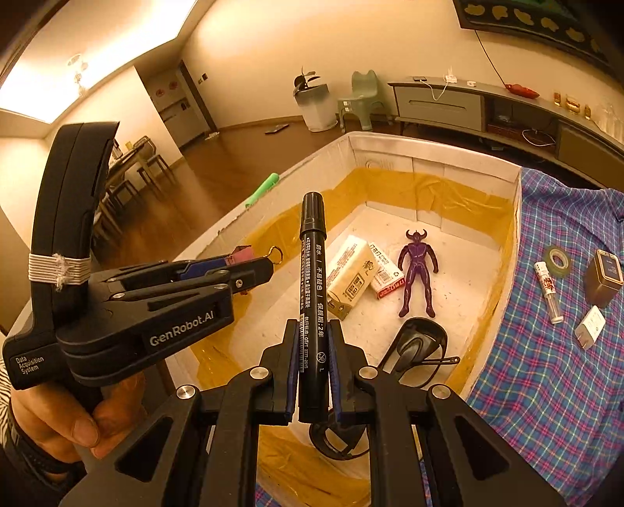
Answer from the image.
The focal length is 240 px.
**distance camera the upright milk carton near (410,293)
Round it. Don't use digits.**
can't see any upright milk carton

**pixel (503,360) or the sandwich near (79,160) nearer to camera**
not in frame

**Find the black marker and give the pixel.**
(311,296)

**Point to an open white box.**
(437,164)

